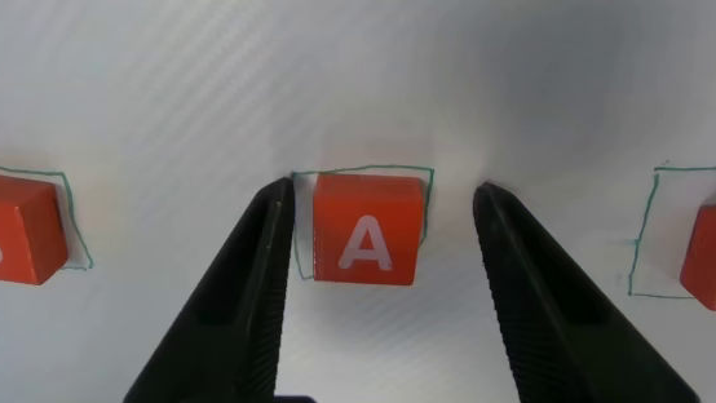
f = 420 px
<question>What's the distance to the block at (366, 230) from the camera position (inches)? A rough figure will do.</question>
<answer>about 5 inches</answer>
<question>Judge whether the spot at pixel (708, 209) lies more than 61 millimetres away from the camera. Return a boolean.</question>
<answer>true</answer>
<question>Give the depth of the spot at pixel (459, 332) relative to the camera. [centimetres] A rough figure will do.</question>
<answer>about 15 centimetres</answer>
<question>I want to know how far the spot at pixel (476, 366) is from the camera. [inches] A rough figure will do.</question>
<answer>about 6 inches</answer>
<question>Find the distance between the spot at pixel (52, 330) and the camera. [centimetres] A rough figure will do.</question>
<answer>about 15 centimetres</answer>
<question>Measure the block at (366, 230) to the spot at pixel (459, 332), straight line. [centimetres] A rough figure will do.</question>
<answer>about 6 centimetres</answer>
